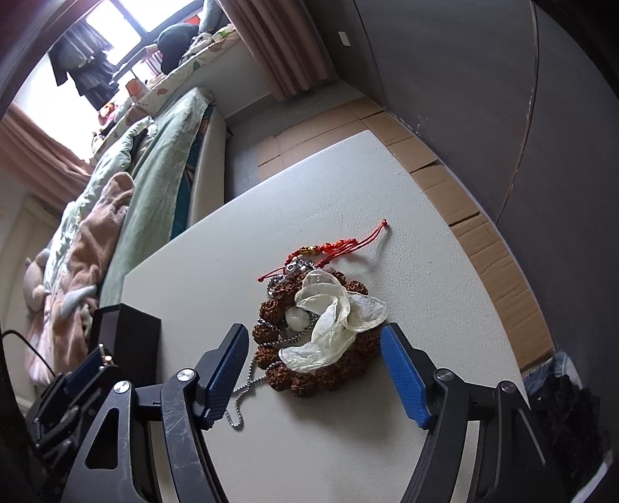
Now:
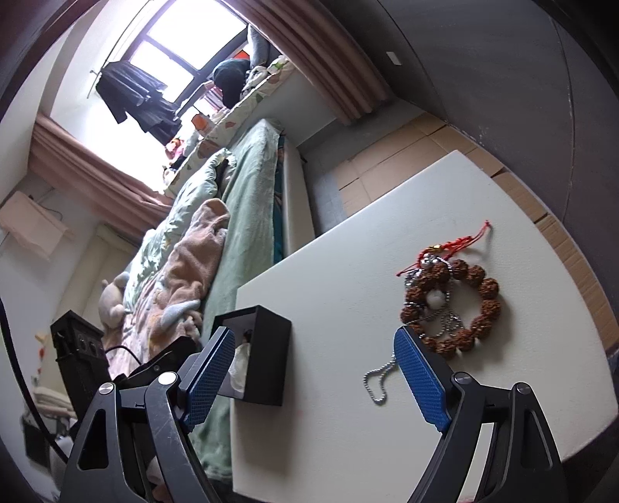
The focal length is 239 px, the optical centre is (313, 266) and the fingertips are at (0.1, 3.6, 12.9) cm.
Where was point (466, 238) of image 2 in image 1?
[350, 241]
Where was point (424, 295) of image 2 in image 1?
[284, 311]
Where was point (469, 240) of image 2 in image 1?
[353, 244]
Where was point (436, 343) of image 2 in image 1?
[290, 377]
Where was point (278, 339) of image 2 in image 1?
[145, 340]
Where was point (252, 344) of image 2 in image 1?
[114, 347]
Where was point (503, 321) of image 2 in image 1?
[383, 357]
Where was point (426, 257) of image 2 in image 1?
[293, 261]
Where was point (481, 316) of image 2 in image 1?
[353, 346]
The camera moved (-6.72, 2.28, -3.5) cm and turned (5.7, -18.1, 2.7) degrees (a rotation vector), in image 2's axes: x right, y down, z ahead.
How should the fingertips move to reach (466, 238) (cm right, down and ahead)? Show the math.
Match in image 1: (350, 241)
Lens distortion: too large to triangulate
Estimated depth ≈ 19.1 cm
Right of the camera ≈ 14.5 cm
Down from the camera ≈ -2.6 cm
From the fingertips = (right, down, depth) - fingertips = (14.5, -2.6, 19.1) - (0.1, 3.6, 12.9) = (14.4, -6.2, 6.2) cm
Between the fingers? no
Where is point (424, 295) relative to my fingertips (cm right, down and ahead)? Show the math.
Match in image 1: (284, 311)
Lens distortion: too large to triangulate
Estimated depth ≈ 19.5 cm
Right of the camera ≈ 9.9 cm
Down from the camera ≈ 2.5 cm
From the fingertips = (right, down, depth) - fingertips = (9.9, 2.5, 19.5) - (0.1, 3.6, 12.9) = (9.8, -1.1, 6.6) cm
Between the fingers? no
